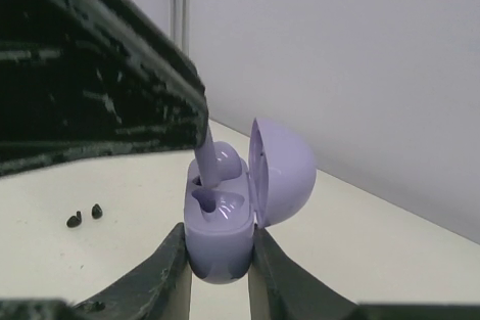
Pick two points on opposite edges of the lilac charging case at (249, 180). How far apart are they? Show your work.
Actual span ≈ 4.6 cm
Edges: (189, 252), (291, 132)
Apparent span = √((291 - 189)² + (252 - 132)²) = 157 px
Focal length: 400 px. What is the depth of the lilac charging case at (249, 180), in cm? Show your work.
Distance from the camera = focal length · actual span / apparent span = 400 · 4.6 / 157 = 11.7 cm
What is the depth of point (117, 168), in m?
0.66
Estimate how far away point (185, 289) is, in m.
0.12
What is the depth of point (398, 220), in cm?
59.3
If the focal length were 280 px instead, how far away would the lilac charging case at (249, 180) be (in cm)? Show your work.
Distance from the camera = focal length · actual span / apparent span = 280 · 4.6 / 157 = 8.2 cm
